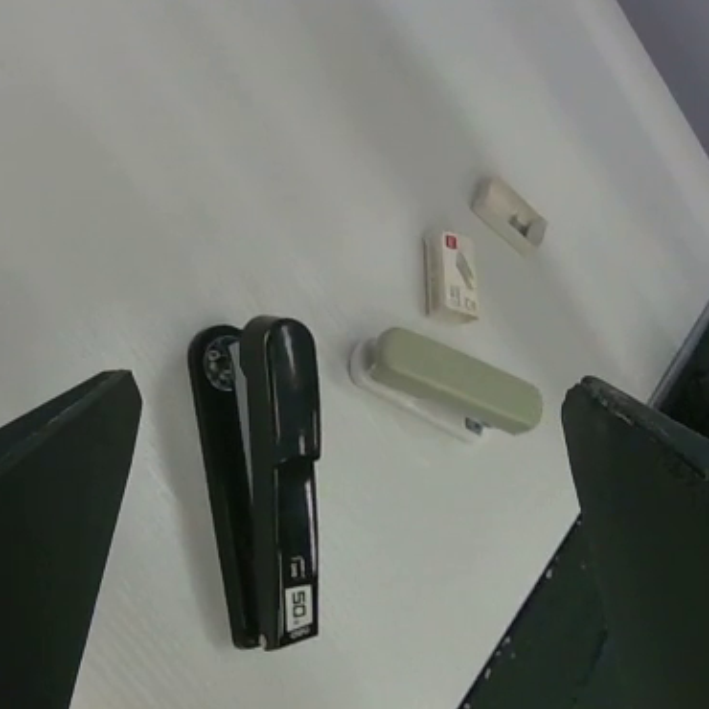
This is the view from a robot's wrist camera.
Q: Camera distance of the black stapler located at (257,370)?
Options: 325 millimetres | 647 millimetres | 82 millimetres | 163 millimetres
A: 325 millimetres
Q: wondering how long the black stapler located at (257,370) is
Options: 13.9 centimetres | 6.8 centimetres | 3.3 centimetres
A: 13.9 centimetres
